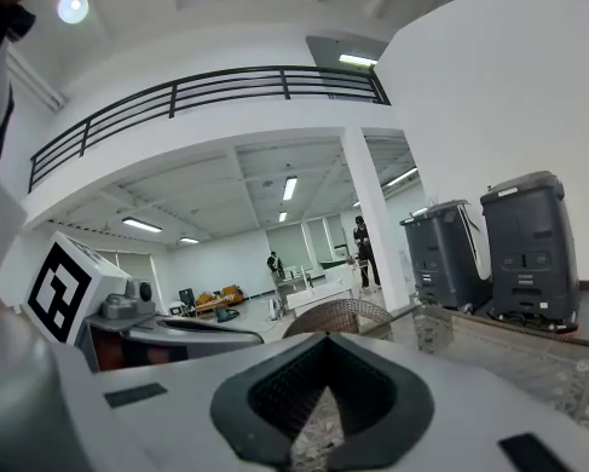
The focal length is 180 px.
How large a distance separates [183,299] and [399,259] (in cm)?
572.7

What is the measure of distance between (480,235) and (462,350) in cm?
156.4

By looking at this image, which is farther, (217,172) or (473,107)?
(217,172)

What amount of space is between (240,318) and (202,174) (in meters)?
3.17

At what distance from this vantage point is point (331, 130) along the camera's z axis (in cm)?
197.0

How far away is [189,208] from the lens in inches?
141.62

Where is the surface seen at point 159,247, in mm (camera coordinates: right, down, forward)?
(-3919, 303, 4847)

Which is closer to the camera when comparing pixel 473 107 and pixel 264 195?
pixel 473 107

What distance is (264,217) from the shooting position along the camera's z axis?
16.536ft

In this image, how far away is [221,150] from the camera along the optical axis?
224.0 centimetres

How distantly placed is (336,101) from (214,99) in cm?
150.8

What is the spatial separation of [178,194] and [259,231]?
9.219 feet

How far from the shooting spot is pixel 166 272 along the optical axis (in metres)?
4.98

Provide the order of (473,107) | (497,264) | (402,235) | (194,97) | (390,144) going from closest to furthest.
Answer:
(497,264) < (473,107) < (194,97) < (390,144) < (402,235)

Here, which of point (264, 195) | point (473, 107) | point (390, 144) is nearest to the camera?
point (473, 107)

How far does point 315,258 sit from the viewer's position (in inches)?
189.87

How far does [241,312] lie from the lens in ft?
14.75

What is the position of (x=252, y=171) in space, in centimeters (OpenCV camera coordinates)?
(-71.5, -106.0, 296.8)

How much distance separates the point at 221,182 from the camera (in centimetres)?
294.3

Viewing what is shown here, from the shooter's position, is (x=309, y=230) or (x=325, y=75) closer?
(x=325, y=75)

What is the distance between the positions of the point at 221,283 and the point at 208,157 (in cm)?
395.9

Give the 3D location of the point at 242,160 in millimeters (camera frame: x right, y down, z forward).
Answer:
(-781, -1097, 2596)

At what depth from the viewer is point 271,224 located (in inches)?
202.44
